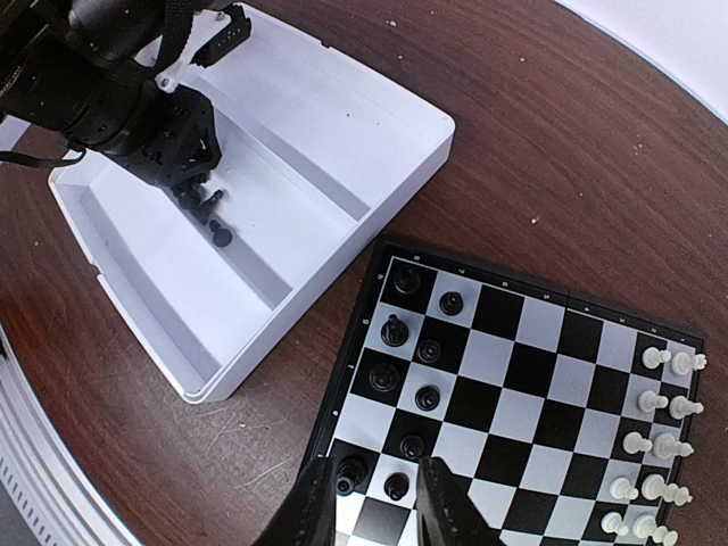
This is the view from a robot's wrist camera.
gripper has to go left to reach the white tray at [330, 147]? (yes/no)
yes
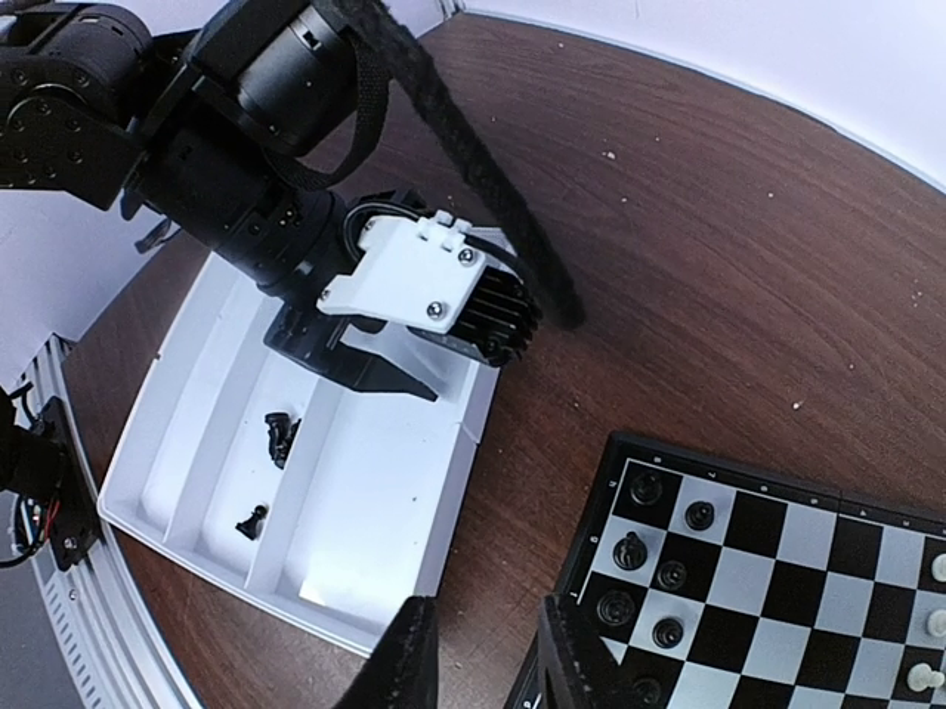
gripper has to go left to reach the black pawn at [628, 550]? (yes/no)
no
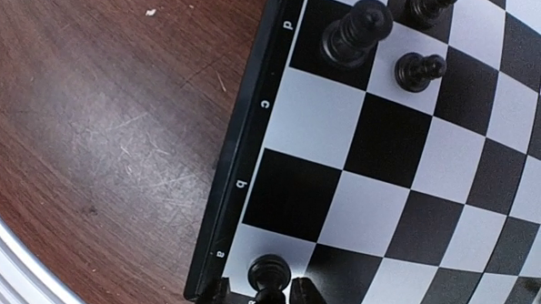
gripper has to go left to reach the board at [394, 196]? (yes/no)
no
